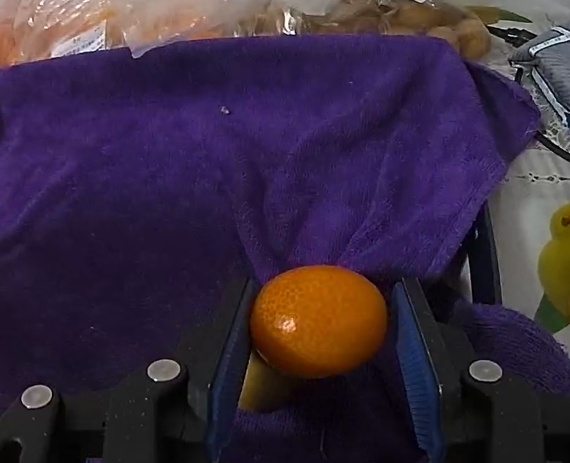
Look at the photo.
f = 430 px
the spot at pixel <522, 71> distance from viewpoint (centimetres) = 20.1
the spot at pixel <421, 187> depth from viewpoint (centimetres) = 16.1
the spot at pixel <186, 106> depth (from camera) (centimetres) = 23.2
the spot at pixel <188, 176> depth (from camera) (centimetres) = 20.0
the spot at pixel <485, 377> distance from lens (centimetres) = 7.3
the spot at pixel <186, 106> to the spot at pixel <485, 377> dist (centimetres) = 20.9
the spot at pixel <392, 71> z-depth (centimetres) = 19.3
lens-to-spot at pixel <151, 340> distance (centimetres) = 15.3
